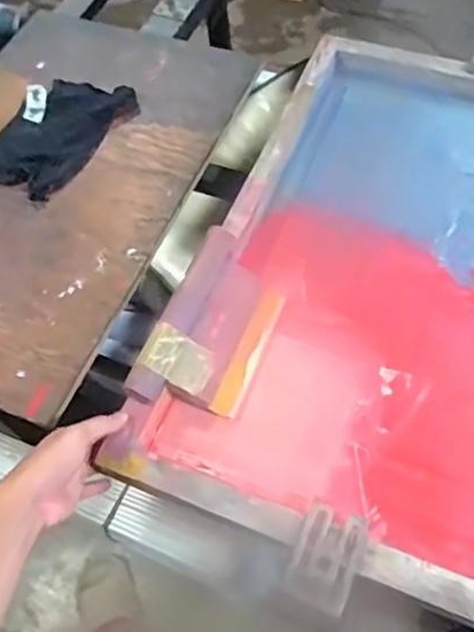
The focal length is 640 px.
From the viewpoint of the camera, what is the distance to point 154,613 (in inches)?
58.45

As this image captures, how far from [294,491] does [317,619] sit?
0.914 metres

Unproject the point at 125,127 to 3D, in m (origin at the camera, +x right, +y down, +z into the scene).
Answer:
(-0.156, -0.265, 0.891)

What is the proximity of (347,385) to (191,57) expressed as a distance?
58.6 centimetres

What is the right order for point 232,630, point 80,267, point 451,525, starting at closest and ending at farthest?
point 451,525, point 80,267, point 232,630

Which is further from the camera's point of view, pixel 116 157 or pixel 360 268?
pixel 116 157

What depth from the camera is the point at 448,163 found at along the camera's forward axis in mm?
814

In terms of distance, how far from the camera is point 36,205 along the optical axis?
0.838m

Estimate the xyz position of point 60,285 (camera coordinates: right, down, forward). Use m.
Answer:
(-0.210, -0.038, 0.770)

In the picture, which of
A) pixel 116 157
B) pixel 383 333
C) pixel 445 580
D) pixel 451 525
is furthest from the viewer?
pixel 116 157

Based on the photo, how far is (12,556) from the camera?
520 millimetres

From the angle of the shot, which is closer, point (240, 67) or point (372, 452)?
point (372, 452)

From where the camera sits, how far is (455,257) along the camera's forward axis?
0.733 m

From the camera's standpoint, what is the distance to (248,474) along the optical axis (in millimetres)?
634

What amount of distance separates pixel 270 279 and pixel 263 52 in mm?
1747

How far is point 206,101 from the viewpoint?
0.931 meters

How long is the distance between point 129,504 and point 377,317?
0.985 metres

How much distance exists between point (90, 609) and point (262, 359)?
1067 mm

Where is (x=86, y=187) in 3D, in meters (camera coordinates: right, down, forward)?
(-0.199, -0.171, 0.847)

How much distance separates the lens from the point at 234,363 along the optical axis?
0.663 metres

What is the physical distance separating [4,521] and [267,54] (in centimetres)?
201.1

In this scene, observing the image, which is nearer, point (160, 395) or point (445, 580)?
point (445, 580)

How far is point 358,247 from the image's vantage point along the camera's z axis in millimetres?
754
